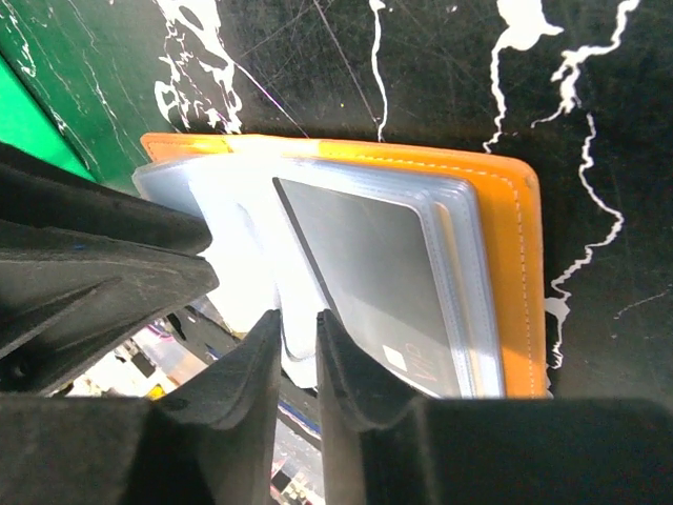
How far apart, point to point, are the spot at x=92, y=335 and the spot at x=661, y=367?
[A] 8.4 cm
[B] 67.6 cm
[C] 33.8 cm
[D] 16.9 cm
D
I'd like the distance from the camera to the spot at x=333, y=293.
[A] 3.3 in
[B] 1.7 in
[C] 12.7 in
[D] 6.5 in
D
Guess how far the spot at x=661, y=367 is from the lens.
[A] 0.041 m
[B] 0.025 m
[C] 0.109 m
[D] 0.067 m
C
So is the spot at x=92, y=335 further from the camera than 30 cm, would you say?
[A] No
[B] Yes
A
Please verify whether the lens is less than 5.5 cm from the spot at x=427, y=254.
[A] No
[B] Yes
A
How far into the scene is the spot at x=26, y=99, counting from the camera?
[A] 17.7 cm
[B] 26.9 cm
B
